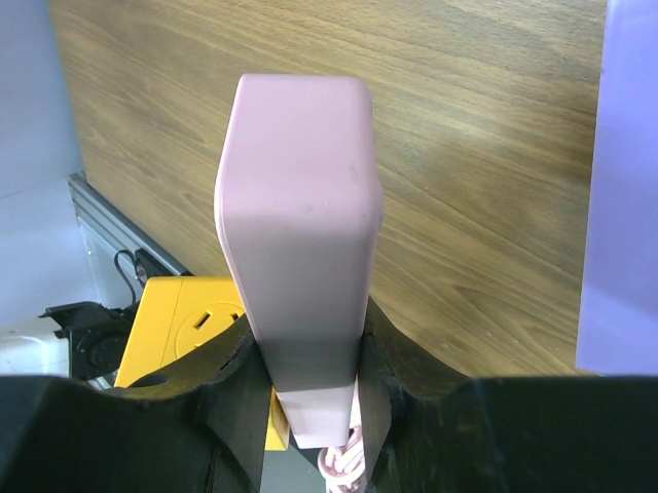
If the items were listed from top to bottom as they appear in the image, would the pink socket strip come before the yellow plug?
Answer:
yes
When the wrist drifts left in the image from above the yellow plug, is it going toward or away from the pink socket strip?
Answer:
away from
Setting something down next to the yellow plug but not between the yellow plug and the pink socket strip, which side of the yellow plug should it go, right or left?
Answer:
left
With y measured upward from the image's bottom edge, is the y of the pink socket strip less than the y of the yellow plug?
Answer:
no
